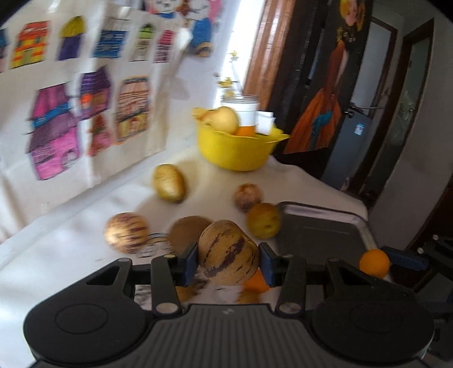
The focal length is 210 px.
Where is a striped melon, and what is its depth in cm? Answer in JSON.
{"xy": [228, 256], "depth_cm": 12.7}
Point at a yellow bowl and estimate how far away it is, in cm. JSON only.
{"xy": [232, 152], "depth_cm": 40.2}
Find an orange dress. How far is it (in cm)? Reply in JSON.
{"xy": [324, 102], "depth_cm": 88.2}
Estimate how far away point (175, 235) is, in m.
0.230
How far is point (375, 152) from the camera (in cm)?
183.8
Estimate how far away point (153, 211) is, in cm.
30.2
